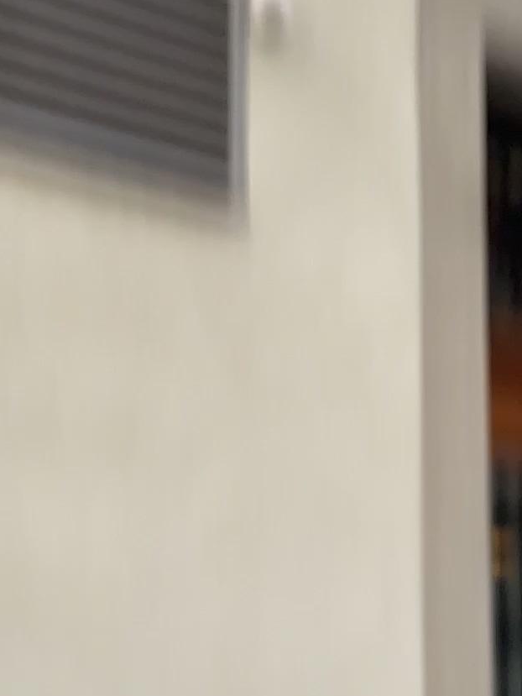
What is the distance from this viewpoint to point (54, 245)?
2341 mm

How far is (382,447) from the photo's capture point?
2714 mm

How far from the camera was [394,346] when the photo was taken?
2.77 m

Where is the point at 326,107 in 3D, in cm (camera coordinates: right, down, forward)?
(13, -48, 275)

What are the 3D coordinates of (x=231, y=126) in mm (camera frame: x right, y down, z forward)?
(-56, -417, 2615)

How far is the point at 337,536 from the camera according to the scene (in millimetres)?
2612

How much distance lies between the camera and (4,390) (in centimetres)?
224

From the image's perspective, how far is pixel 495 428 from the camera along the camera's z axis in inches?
133

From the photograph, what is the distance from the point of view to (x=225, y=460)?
248 centimetres

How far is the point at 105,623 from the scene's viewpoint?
90.0 inches

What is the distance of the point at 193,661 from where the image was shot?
2.38 metres
